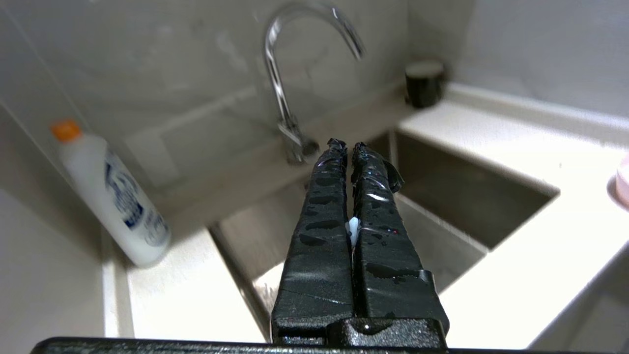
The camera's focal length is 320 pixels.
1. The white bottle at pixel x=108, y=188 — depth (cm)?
51.0 centimeters.
